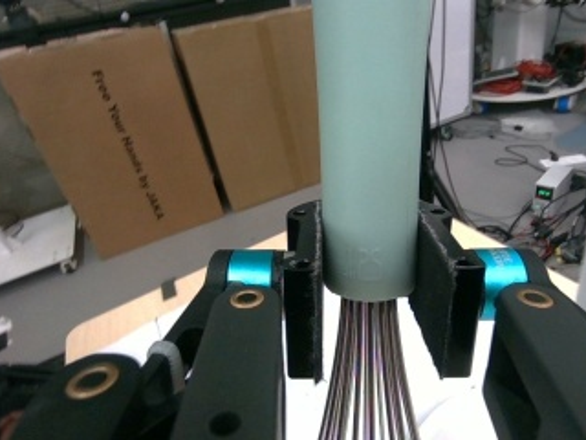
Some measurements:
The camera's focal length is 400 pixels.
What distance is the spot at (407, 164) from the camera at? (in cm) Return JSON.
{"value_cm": 8.6}
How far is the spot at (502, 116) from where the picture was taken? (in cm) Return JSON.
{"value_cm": 262.2}
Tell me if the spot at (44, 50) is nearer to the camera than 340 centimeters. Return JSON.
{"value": true}
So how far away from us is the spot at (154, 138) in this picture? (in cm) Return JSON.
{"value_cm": 190.9}
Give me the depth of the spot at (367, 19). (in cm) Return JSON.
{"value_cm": 7.7}
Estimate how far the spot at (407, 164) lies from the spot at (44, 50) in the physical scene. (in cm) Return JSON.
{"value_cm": 195.9}
